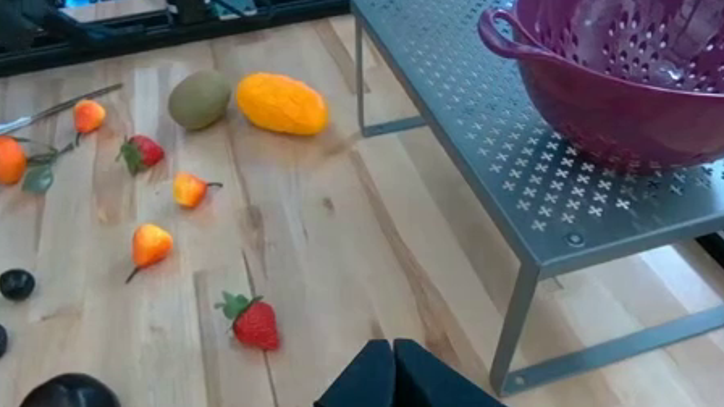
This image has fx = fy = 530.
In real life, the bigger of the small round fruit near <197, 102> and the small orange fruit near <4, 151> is the small round fruit.
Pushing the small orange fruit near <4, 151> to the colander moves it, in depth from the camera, closer
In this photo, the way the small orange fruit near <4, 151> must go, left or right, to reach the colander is right.
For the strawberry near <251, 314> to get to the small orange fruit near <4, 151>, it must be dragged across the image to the left.
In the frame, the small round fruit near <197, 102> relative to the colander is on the left.
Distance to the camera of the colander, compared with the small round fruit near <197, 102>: closer.
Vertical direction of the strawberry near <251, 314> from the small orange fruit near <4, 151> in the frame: down
